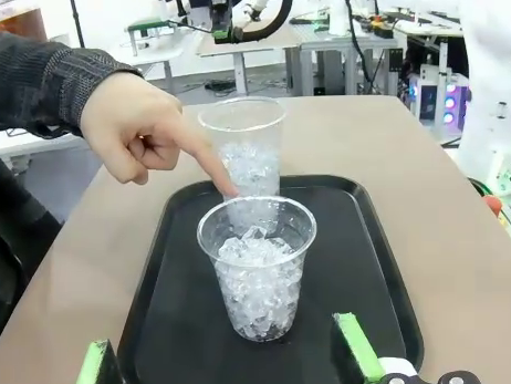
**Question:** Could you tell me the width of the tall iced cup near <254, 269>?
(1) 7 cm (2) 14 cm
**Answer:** 1

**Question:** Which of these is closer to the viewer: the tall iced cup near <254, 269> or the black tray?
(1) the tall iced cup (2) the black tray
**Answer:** 1

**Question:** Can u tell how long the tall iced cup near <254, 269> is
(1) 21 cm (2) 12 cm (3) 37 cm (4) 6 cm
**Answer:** 2

